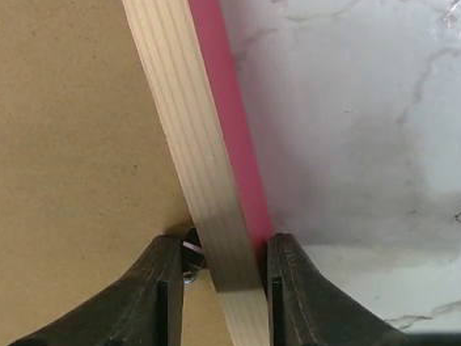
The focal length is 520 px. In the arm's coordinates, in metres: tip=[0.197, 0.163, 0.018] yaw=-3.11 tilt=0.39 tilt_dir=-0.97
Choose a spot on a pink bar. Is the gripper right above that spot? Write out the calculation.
Pink bar: at (215, 28)
Going straight down, the gripper lands at: (228, 246)
Gap right in the picture ≈ -0.002 m
Gap up in the picture ≈ 0.062 m
Picture right, in the arm's axes = (cos(yaw), sin(yaw)) = (cos(-3.11), sin(-3.11)) = (-1.000, -0.032)
Picture up, in the arm's axes = (-sin(yaw), cos(yaw)) = (0.032, -1.000)
Move = gap right · picture right + gap up · picture up = -0.002 · (-1.000, -0.032) + 0.062 · (0.032, -1.000) = (0.004, -0.062) m
Target = tip + move = (0.197, 0.163) + (0.004, -0.062) = (0.201, 0.101) m
Length of the move = √(0.004² + (-0.062)²) = 0.062 m
Lined up (within 0.02 m)? 0.062 ≥ 0.02, so no
